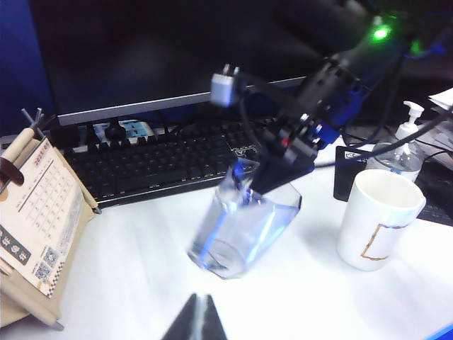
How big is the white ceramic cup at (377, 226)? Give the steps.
Physical size: about 14.1 cm
Edge pixels: (363, 270), (396, 172)
Size in pixels = sqrt((396 - 363)^2 + (270 - 172)^2) = 103 px
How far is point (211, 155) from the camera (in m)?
0.583
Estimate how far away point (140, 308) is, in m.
0.377
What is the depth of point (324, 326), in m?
0.378
